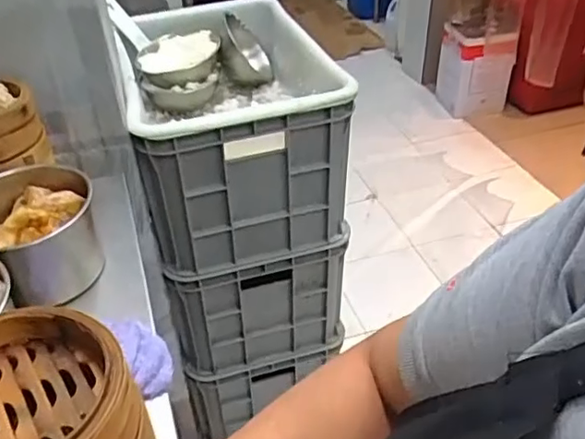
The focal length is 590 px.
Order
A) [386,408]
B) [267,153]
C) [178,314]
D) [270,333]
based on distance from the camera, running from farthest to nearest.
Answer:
1. [270,333]
2. [178,314]
3. [267,153]
4. [386,408]

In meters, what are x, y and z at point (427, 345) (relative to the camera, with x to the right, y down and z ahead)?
(0.072, 0.068, 0.317)

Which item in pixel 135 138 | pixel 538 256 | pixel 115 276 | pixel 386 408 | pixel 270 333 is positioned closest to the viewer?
pixel 538 256

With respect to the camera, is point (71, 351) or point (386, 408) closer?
point (386, 408)

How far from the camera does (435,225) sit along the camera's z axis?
7.281 ft

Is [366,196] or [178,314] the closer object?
[178,314]

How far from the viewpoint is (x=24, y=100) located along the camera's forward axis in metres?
0.685

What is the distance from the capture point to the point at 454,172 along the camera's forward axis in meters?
2.397

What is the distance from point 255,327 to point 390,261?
0.922 meters

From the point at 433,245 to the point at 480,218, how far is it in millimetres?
285

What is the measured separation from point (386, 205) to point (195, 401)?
119.7cm

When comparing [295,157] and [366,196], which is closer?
[295,157]

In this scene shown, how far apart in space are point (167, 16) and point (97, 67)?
395 millimetres

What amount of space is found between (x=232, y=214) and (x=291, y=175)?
0.392 ft

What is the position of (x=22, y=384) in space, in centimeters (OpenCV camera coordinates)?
(-19.2, 11.7, 40.0)

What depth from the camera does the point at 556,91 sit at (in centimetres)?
270.1

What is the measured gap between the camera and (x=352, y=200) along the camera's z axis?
2217 millimetres

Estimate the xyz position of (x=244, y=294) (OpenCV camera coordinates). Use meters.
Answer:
(-0.094, 0.146, 1.122)

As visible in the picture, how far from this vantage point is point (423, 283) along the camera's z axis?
1.909 m

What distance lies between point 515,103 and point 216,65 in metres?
2.006

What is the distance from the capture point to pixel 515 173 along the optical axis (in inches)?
94.73

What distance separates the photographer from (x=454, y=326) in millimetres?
294

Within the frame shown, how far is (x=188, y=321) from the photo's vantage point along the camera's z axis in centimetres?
113.4
